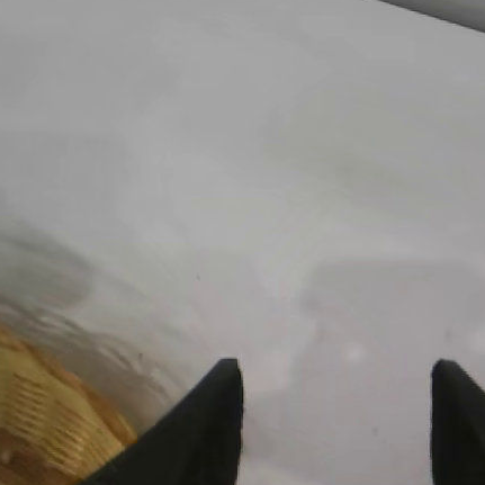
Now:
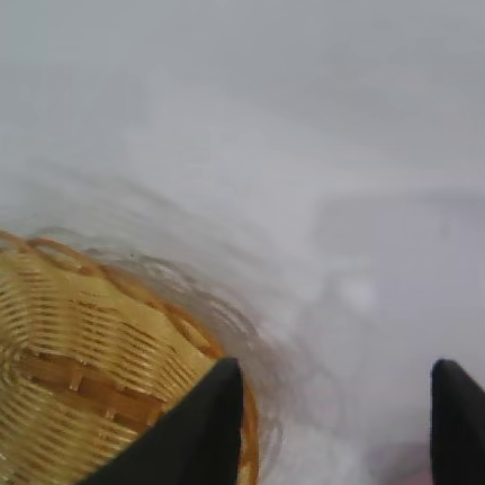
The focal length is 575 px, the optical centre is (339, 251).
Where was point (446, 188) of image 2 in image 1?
[442, 294]
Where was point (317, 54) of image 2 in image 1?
[319, 168]
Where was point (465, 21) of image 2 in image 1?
[455, 141]
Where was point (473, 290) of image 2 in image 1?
hidden
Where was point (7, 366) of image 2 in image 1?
out of view
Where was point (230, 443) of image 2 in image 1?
on the gripper
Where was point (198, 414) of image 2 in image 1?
on the gripper
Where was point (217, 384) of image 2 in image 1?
on the gripper
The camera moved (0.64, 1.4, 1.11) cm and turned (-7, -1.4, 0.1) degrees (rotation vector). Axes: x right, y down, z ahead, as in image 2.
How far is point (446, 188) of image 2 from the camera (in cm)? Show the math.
Same point in image 1: (442, 294)
Lens distortion: small
Without the rotation = (442, 294) rotated by (7, 1.4, -0.1) degrees = (456, 223)
Parallax in y = 223 - 188 = 35 px
Pixels from centre = 223 - 251 = -28 px
Depth = (focal length * move down - pixels from centre * move ahead) / parallax = (575 * 1.4 - (-28) * 1.11) / 35 = (805 - (-31.08)) / 35 = 836.08 / 35 = 23.9 cm
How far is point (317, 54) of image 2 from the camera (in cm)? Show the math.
Same point in image 1: (319, 168)
Lens distortion: small
Without the rotation = (319, 168) rotated by (7, 1.4, -0.1) degrees = (333, 95)
Parallax in y = 95 - 54 = 41 px
Pixels from centre = 95 - 251 = -156 px
Depth = (focal length * move down - pixels from centre * move ahead) / parallax = (575 * 1.4 - (-156) * 1.11) / 41 = (805 - (-173.16)) / 41 = 978.16 / 41 = 23.9 cm
